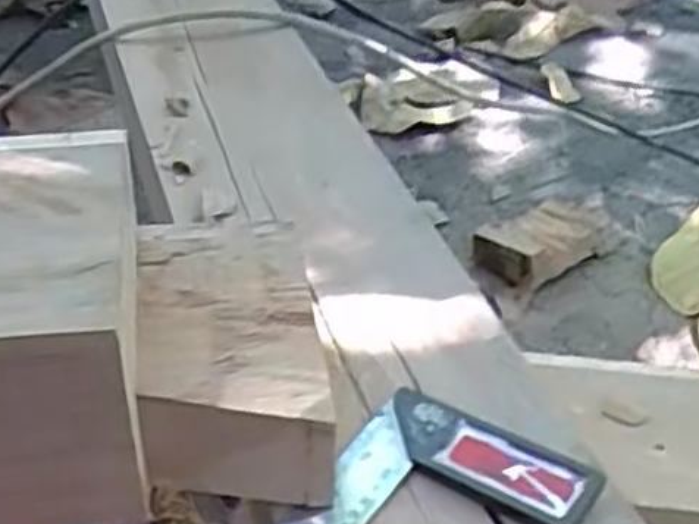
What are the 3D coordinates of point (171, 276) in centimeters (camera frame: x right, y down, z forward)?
(-10.1, 0.8, 52.5)

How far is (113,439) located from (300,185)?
12.87 inches

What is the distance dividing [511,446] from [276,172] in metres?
0.31

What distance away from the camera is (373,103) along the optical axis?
150.0 cm

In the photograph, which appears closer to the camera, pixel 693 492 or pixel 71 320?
pixel 71 320

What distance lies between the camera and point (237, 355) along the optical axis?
0.48m

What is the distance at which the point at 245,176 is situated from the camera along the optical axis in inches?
28.91

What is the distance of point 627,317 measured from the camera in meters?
1.15

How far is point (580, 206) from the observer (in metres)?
1.29

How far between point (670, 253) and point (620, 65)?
54.7 centimetres

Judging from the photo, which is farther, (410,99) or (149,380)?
(410,99)

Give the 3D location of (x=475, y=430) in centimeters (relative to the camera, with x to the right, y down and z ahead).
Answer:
(6.6, 9.0, 50.6)

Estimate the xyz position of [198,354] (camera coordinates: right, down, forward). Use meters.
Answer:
(-0.077, 0.047, 0.475)

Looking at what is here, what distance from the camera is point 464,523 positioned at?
1.560 feet

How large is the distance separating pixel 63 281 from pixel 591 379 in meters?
0.56

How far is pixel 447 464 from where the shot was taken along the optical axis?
19.39 inches

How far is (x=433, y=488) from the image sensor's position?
48.9cm

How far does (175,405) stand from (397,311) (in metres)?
0.19

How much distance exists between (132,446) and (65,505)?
5.2 cm

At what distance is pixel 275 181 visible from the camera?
2.359 feet

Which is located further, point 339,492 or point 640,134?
point 640,134

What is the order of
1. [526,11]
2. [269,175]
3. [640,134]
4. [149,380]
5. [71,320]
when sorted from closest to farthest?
[71,320]
[149,380]
[269,175]
[640,134]
[526,11]

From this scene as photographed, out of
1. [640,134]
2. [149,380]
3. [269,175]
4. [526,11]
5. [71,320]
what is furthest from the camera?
[526,11]
